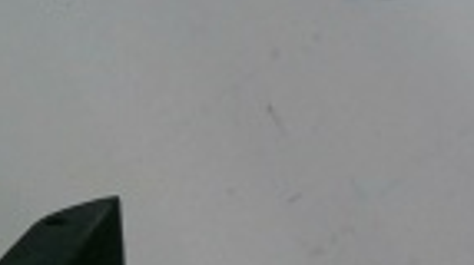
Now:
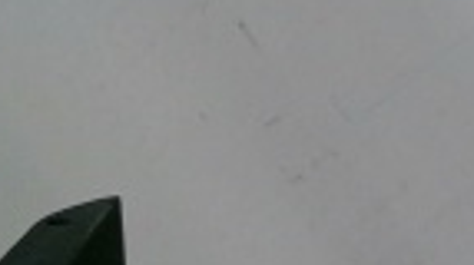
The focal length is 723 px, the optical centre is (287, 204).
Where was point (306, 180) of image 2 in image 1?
[324, 253]
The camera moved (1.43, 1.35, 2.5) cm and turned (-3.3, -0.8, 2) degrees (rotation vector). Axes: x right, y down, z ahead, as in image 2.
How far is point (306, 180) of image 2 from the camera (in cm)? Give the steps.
Match in image 1: (324, 253)
Lens distortion: small
With the camera's turn undone = (324, 253) rotated by (3.3, 0.8, -2) degrees = (335, 210)
Disparity in y = 210 - 180 = 30 px
Pixels from centre = 210 - 204 = 6 px
Depth = (focal length × move down - pixels from centre × move ahead) / disparity = (723 × 1.35 - 6 × 2.5) / 30 = (976.05 - 15) / 30 = 961.05 / 30 = 32.0 cm
